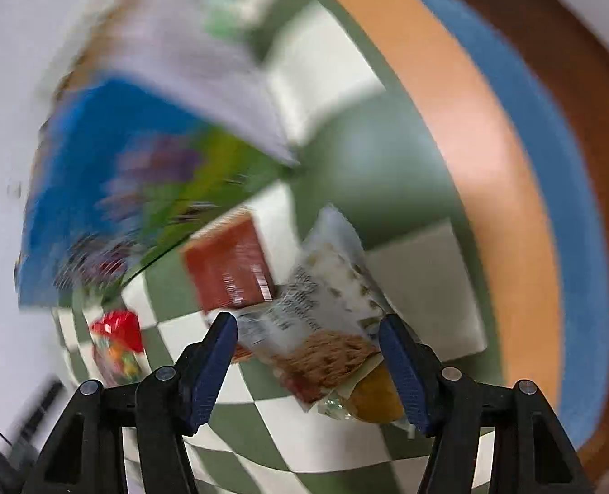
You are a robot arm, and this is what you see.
which farther point (265, 270) vs point (206, 437): Point (206, 437)
which farther point (340, 57) vs point (489, 77): Point (340, 57)
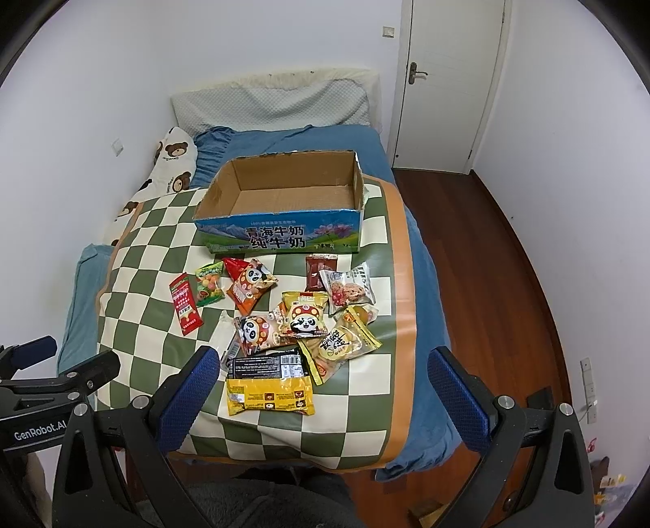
which farther point (396, 163) vs point (128, 284): Point (396, 163)
which farther point (484, 187) vs point (503, 350): Point (484, 187)
